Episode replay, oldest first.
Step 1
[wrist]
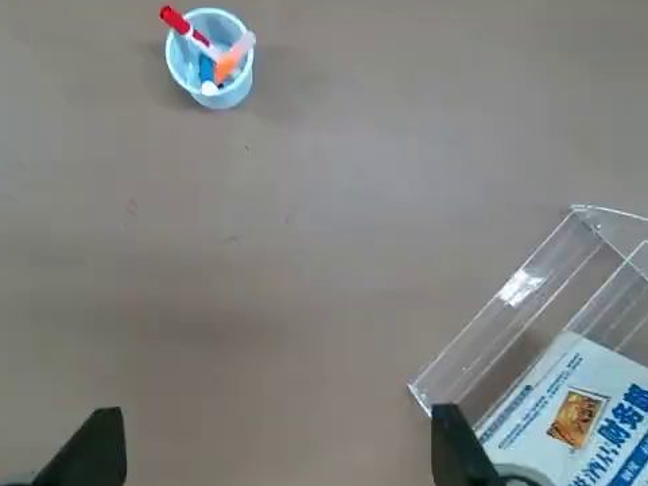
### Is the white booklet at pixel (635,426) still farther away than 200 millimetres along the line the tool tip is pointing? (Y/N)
Y

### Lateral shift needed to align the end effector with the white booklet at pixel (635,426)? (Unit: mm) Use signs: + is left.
-293

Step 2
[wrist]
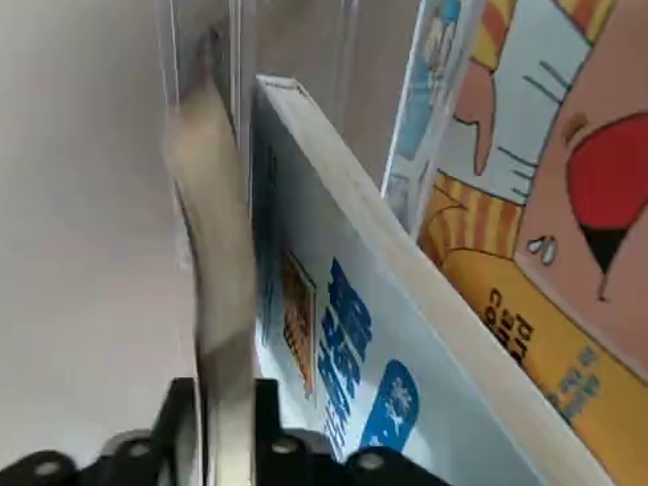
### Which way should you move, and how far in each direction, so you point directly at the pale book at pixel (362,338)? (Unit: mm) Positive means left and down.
-40, -19

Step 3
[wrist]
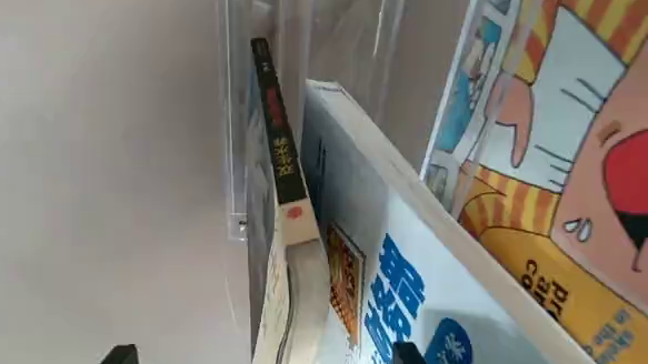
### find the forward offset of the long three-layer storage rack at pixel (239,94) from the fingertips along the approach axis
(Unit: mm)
193

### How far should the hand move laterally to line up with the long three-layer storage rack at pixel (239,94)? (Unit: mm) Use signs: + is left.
+34

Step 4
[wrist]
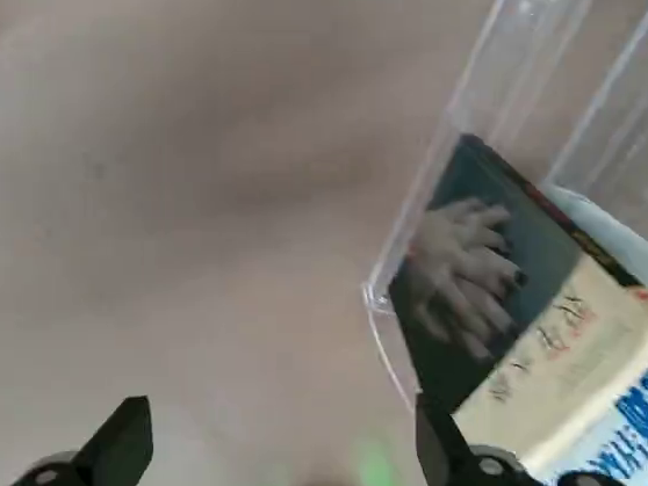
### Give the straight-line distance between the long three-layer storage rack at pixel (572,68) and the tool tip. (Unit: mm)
316

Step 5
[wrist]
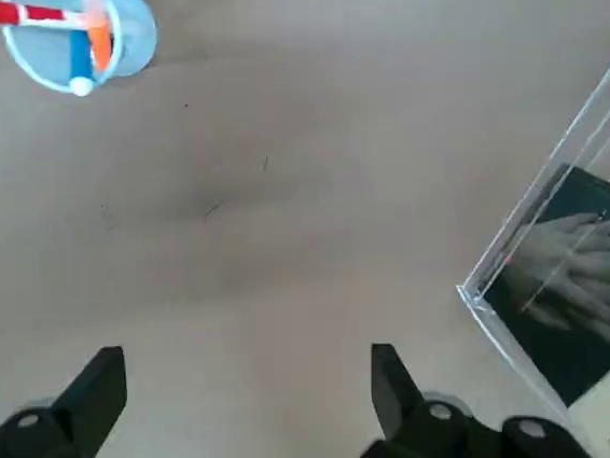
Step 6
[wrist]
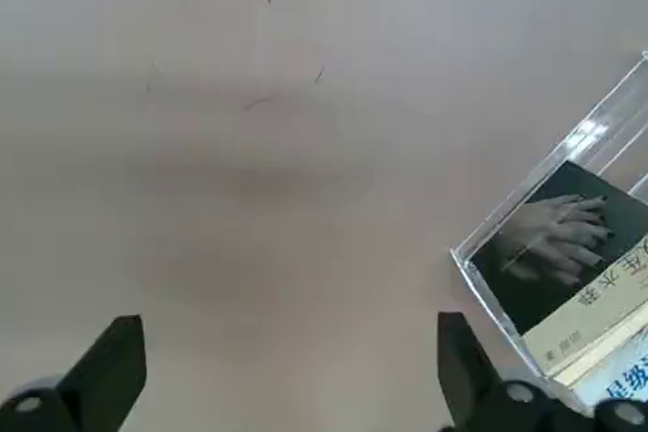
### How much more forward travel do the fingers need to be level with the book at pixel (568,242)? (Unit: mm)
324

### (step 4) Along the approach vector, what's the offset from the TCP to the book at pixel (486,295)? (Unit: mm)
142

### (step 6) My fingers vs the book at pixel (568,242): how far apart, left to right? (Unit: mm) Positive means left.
-248

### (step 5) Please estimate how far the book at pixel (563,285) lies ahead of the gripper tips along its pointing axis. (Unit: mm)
214

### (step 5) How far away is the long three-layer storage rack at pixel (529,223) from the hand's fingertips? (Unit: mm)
387

